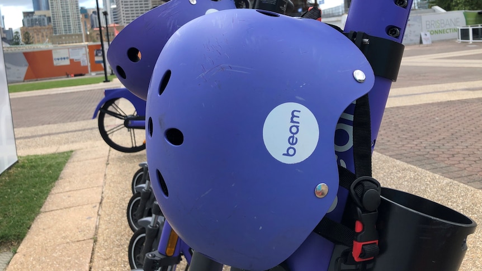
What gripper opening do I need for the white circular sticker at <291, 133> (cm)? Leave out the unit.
6.3
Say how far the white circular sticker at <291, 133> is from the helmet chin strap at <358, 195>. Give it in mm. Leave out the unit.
99
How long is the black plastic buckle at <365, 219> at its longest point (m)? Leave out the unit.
0.087
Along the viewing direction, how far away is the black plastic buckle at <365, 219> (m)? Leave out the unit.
0.726
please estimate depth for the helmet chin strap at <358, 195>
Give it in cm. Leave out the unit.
72.6
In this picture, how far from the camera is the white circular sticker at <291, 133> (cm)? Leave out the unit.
71.2
